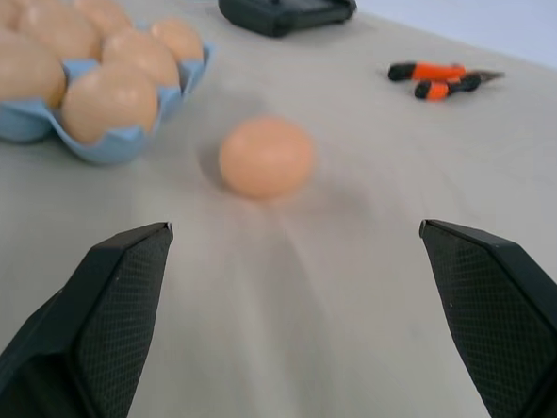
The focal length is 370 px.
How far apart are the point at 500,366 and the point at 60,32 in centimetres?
23.8

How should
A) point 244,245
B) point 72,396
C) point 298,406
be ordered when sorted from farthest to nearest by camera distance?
point 244,245 → point 298,406 → point 72,396

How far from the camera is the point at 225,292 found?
141 mm

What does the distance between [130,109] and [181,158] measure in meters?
0.040

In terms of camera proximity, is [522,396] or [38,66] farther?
[38,66]

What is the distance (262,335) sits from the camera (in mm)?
130

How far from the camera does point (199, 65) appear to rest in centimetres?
22.8

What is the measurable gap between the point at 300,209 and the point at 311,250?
2.7cm

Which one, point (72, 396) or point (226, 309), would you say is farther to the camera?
point (226, 309)

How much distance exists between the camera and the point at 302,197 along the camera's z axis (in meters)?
0.194

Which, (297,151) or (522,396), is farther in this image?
(297,151)

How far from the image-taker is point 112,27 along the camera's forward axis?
0.223m

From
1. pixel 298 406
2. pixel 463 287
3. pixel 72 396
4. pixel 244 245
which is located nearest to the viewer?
pixel 72 396

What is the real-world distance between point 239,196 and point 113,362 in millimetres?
124

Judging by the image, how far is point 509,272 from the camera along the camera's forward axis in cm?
6.7

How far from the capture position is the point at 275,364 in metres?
0.124

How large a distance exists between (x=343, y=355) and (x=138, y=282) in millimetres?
82

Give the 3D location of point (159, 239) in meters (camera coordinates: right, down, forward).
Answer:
(-0.030, 0.008, 0.093)

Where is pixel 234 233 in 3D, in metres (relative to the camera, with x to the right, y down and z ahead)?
(-0.020, 0.011, 0.165)

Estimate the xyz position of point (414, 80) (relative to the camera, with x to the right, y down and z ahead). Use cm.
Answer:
(13.1, -12.4, 35.8)

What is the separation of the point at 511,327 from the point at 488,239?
20 millimetres

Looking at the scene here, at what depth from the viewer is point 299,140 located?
0.181 m

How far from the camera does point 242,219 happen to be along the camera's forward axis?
0.173 m
